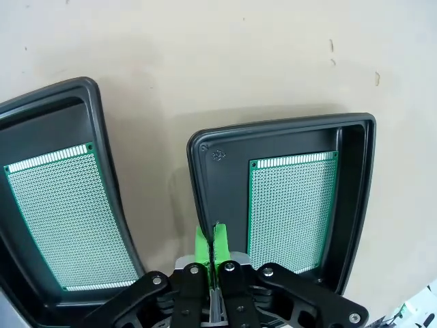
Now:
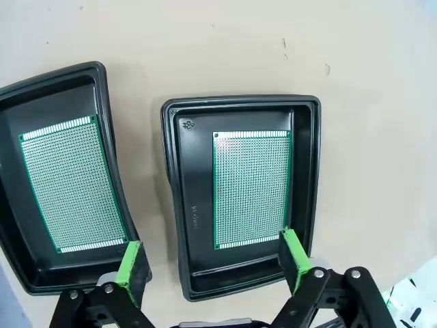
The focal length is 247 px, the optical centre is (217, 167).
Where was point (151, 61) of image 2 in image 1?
[163, 68]
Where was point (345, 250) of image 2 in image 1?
[376, 271]
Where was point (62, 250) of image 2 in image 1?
[68, 288]
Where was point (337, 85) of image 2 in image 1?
[388, 95]
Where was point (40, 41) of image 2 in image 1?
[18, 47]
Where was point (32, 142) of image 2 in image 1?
[20, 175]
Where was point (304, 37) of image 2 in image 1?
[355, 36]
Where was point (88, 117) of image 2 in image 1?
[84, 145]
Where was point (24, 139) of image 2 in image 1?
[11, 171]
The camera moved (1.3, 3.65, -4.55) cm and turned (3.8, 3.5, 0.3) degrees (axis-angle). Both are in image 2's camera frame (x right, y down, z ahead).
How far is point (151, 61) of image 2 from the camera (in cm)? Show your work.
Same point in image 1: (163, 68)
Lens distortion: too large to triangulate
Estimated depth ≈ 18.7 cm
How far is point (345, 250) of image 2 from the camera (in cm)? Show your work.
Same point in image 1: (376, 271)
Lens distortion: too large to triangulate
Estimated depth ≈ 31.0 cm
